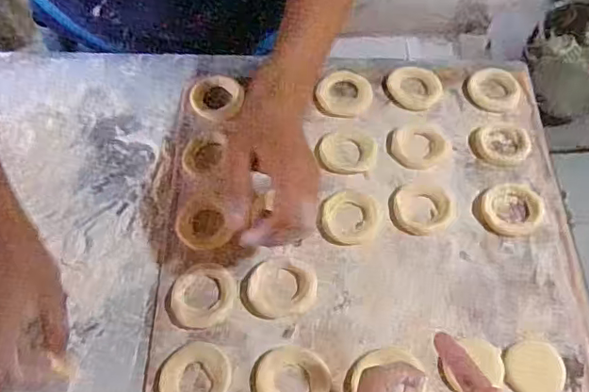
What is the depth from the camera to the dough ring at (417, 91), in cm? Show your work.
Edge pixels: (384, 87), (443, 87)
Physical span across the view ≈ 7.0 cm
Apparent span = 443 - 384 = 59 px
Focal length ≈ 550 px
Depth = focal length · physical span / apparent span = 550 · 7.0 / 59 = 65.3 cm
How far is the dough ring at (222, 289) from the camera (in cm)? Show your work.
Edge pixels: (167, 297), (235, 297)
Physical span across the view ≈ 7.0 cm
Apparent span = 235 - 167 = 68 px
Depth = focal length · physical span / apparent span = 550 · 7.0 / 68 = 56.6 cm
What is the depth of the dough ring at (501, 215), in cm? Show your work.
Edge pixels: (475, 210), (544, 210)
Physical span across the view ≈ 7.5 cm
Apparent span = 544 - 475 = 69 px
Depth = focal length · physical span / apparent span = 550 · 7.5 / 69 = 59.8 cm
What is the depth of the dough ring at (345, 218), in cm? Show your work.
Edge pixels: (319, 218), (381, 218)
Physical span across the view ≈ 6.7 cm
Apparent span = 381 - 319 = 62 px
Depth = focal length · physical span / apparent span = 550 · 6.7 / 62 = 59.4 cm
